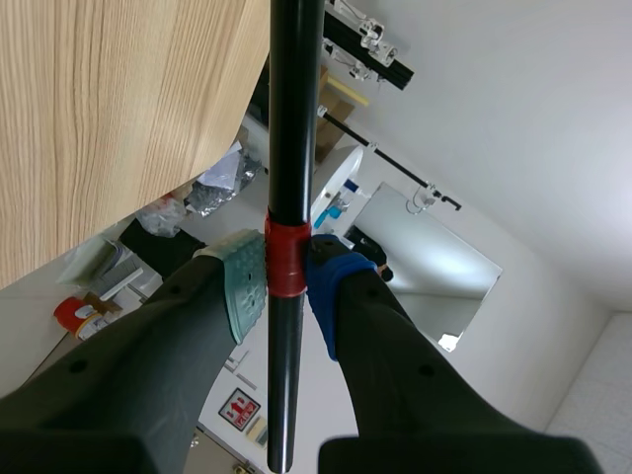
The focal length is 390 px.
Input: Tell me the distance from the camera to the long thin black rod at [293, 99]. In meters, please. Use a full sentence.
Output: Measured from the camera, the long thin black rod at [293, 99] is 0.1 meters away.
